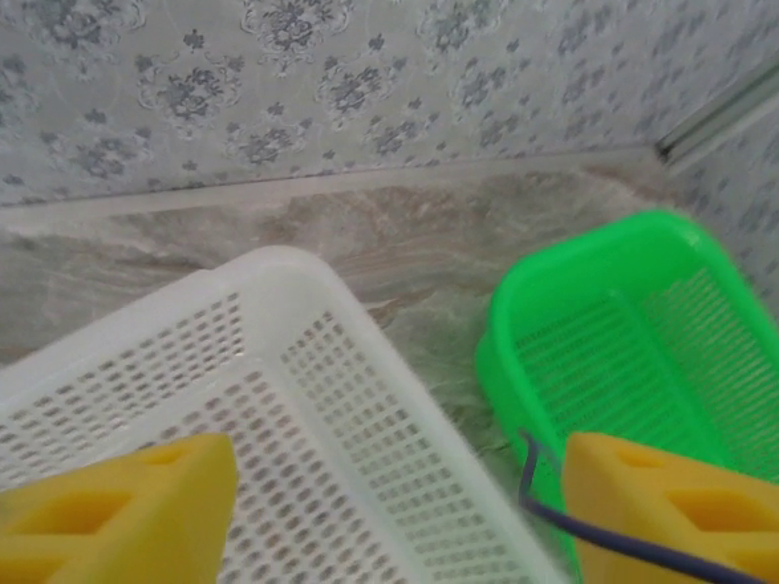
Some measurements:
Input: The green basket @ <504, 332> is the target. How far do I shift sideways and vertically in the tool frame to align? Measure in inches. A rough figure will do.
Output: 3 right, then 5 down
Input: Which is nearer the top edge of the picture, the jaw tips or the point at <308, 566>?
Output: the jaw tips
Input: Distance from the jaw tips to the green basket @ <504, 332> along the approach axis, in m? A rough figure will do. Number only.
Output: 0.23
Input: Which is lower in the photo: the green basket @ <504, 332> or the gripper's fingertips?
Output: the gripper's fingertips
